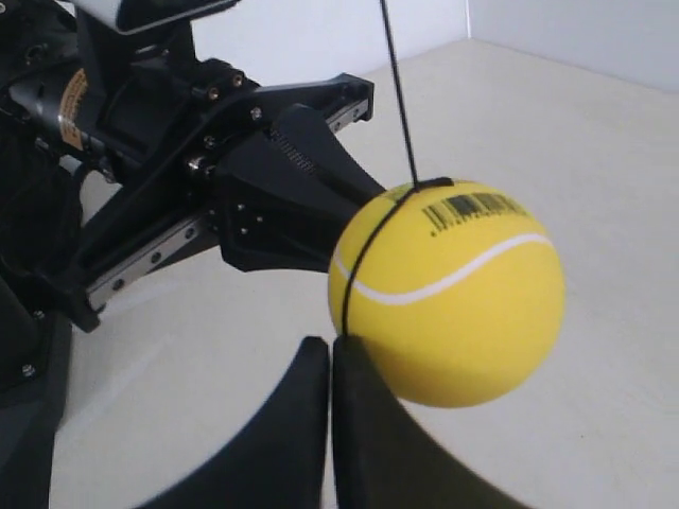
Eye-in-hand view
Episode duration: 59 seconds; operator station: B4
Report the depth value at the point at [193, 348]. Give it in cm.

41.9 cm.

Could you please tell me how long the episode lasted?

The episode lasted 59 seconds.

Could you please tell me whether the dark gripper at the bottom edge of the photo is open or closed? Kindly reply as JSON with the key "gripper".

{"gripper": "closed"}

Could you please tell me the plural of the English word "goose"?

Geese

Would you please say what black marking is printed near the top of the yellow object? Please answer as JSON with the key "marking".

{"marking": "barcode"}

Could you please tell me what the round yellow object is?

A ball

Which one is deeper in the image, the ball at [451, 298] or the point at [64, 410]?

The point at [64, 410].

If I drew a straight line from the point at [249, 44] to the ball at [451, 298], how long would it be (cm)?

72.8 cm.

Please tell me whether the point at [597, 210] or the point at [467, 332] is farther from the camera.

The point at [597, 210].

